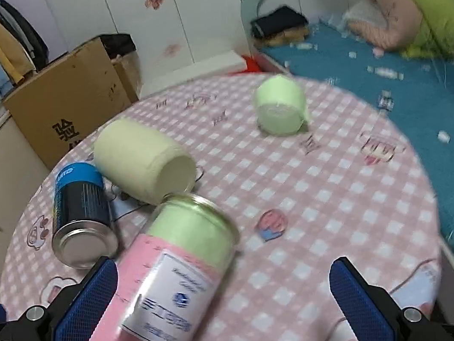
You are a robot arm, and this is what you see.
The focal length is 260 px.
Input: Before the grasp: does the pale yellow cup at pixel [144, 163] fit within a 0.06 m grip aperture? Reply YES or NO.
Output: NO
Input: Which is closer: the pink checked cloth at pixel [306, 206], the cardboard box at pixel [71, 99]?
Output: The pink checked cloth is closest.
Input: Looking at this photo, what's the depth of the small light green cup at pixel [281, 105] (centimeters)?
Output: Estimated at 27.3 cm.
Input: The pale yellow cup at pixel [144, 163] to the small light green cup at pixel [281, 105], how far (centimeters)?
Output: They're about 15.6 cm apart.
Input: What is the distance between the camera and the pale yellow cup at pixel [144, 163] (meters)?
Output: It's about 0.230 m away.
